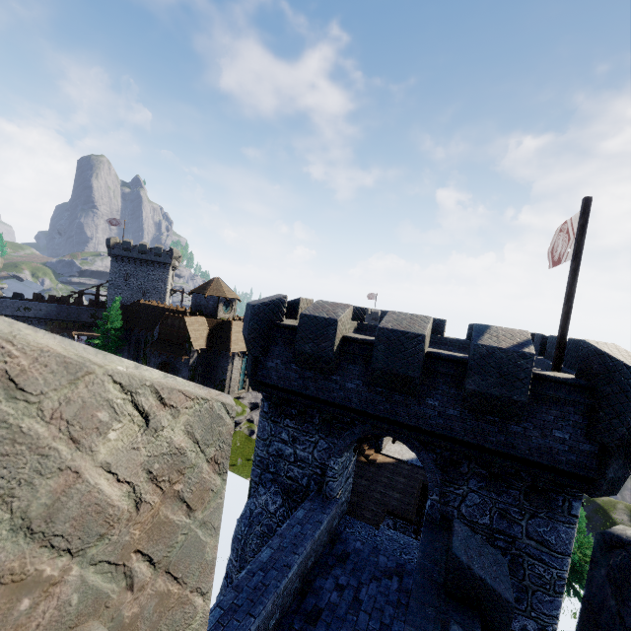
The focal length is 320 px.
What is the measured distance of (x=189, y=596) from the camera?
1.23 m

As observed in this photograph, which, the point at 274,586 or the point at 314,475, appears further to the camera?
the point at 314,475

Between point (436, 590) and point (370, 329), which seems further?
point (370, 329)

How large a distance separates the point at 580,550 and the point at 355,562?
2363 centimetres

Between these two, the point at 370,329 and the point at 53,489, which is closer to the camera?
the point at 53,489

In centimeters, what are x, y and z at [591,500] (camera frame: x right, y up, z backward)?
(3786, -2540, -4334)

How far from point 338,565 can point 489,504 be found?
183 inches

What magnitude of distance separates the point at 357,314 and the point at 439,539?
13504 mm

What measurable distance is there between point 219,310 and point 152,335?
26.7ft

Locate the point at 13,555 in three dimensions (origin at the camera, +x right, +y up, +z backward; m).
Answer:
(-0.65, -0.52, -0.68)

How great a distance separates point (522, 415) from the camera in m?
7.71

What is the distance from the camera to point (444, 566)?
755 centimetres

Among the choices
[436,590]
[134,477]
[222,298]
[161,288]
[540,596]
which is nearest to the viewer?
[134,477]

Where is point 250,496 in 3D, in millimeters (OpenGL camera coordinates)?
(-2467, -6913, -12055)

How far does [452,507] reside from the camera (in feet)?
29.8

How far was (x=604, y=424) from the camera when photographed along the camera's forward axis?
7156 mm

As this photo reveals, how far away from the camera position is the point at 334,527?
1040 cm

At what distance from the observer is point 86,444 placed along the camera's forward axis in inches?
30.8

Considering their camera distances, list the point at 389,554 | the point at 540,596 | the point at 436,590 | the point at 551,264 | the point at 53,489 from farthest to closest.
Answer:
the point at 551,264, the point at 389,554, the point at 540,596, the point at 436,590, the point at 53,489

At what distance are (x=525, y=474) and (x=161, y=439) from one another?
33.8 feet

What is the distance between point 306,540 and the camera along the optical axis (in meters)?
8.56

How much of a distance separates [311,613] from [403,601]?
256 centimetres

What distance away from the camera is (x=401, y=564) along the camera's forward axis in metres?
9.59
